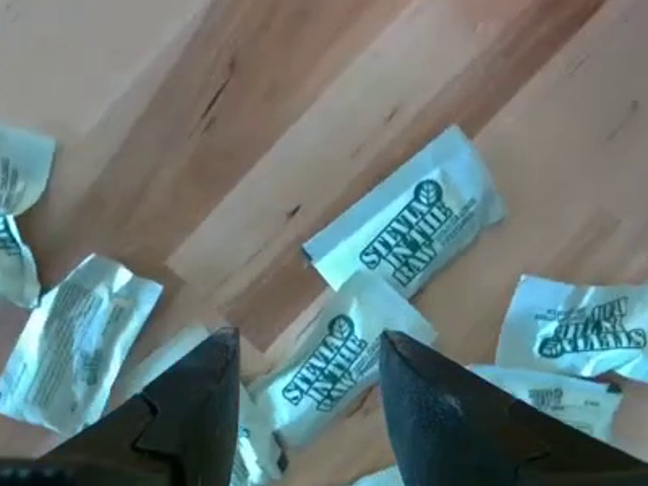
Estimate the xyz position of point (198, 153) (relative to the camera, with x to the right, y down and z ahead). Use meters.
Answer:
(-0.040, -0.028, 0.163)

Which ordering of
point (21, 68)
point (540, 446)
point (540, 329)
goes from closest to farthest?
point (540, 446)
point (21, 68)
point (540, 329)

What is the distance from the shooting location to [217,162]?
164mm

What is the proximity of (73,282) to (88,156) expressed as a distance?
1.57 inches

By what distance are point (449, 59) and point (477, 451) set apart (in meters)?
0.13

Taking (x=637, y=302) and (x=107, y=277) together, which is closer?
(x=107, y=277)

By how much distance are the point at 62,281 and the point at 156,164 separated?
4.7 cm

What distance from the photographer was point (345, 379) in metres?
0.17

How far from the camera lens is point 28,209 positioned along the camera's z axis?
0.514ft

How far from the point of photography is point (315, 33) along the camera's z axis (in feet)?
0.54

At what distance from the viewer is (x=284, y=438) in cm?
17.5

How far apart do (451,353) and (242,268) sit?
7.7 cm

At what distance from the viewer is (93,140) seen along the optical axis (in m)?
0.16

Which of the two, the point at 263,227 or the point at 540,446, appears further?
the point at 263,227

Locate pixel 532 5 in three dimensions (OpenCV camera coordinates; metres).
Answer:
(0.064, -0.073, 0.173)

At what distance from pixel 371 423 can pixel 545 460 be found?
0.13 metres

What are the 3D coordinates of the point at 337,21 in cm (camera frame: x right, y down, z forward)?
(0.4, -6.7, 16.4)

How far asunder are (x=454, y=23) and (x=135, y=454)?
158 millimetres

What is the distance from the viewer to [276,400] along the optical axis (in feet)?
0.57

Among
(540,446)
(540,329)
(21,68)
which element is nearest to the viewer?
(540,446)

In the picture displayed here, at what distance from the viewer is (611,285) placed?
7.34 inches

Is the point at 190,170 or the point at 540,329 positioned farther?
the point at 540,329

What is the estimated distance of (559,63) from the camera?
0.18 metres
